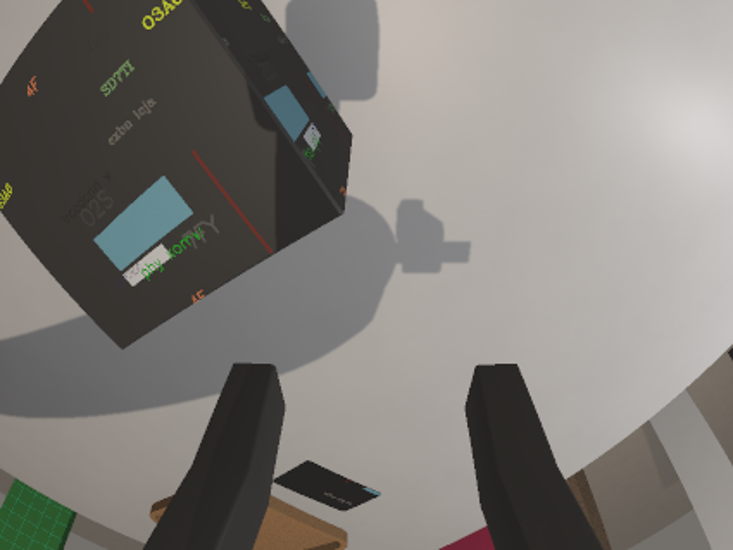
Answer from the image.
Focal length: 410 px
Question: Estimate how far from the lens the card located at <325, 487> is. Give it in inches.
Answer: 13.1 in

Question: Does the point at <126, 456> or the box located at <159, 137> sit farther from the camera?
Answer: the point at <126, 456>

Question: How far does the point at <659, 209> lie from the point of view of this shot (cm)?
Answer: 19.5 cm

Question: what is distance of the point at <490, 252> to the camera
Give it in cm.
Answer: 21.1 cm

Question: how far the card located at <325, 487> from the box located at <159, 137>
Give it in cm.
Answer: 33.0 cm

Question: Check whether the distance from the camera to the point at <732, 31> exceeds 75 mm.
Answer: yes

